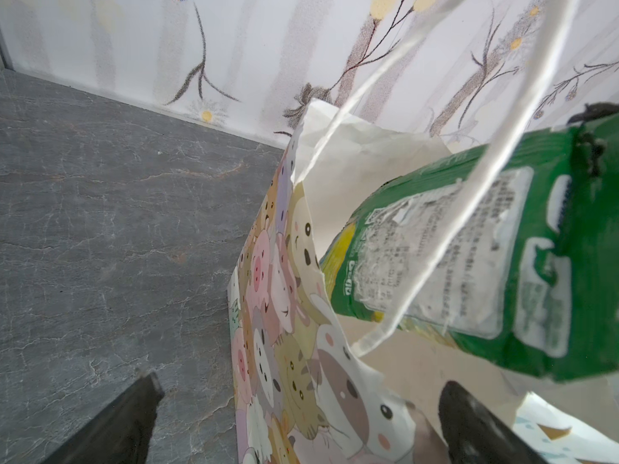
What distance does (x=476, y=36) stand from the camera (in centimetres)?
53.0

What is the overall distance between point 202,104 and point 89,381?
453 mm

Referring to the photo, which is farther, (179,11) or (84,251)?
(179,11)

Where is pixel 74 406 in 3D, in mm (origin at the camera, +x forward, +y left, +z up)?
(245, 211, -146)

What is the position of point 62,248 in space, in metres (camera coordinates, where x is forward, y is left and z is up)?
(0.307, 0.279, -0.017)

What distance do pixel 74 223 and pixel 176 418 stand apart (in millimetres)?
243

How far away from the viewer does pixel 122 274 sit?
1.052ft

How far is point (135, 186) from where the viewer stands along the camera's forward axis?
38.9 cm

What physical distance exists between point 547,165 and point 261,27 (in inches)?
19.24

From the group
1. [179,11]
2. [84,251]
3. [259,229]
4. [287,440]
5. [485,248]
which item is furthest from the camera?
[179,11]

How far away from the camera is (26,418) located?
0.750 feet

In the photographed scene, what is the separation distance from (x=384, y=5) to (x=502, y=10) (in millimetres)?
214

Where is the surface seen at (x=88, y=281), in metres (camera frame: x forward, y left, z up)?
(0.301, 0.244, -0.051)

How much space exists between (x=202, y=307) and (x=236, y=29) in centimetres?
41.0

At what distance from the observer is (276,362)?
0.167 m

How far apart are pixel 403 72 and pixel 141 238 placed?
0.536m

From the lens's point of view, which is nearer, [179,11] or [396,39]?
[179,11]

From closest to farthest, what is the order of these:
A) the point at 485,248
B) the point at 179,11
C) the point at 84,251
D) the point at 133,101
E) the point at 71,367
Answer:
the point at 485,248 < the point at 71,367 < the point at 84,251 < the point at 179,11 < the point at 133,101

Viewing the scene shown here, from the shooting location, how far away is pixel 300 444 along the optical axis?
0.145 metres

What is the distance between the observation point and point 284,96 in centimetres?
55.1

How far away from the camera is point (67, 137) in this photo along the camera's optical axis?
38.5 cm

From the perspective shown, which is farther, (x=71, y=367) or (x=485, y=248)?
(x=71, y=367)

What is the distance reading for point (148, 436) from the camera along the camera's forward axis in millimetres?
89
